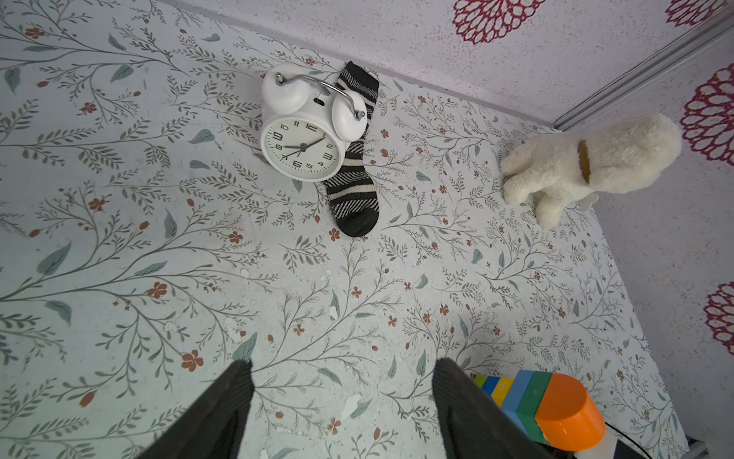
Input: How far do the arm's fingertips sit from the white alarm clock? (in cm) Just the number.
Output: 23.7
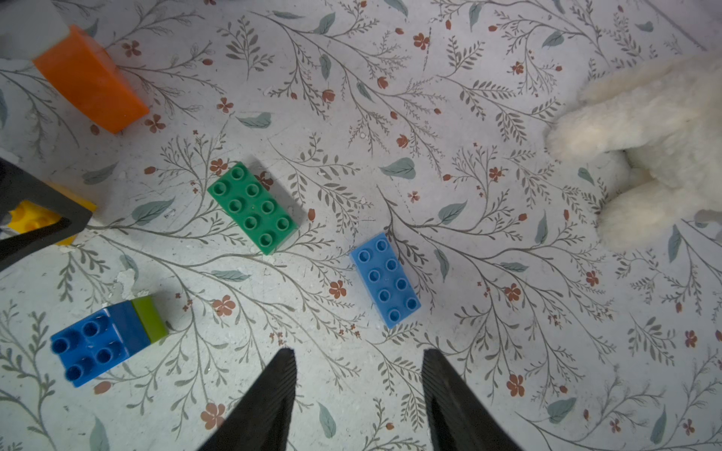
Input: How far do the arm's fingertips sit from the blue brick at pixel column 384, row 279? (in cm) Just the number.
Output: 10.7
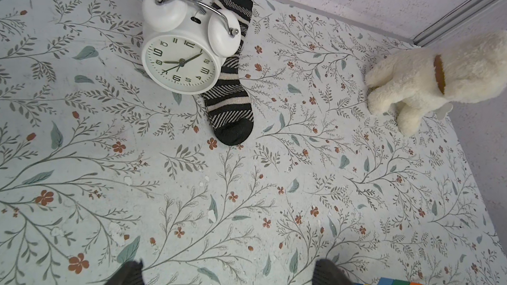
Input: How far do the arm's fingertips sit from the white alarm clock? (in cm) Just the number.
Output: 24.0
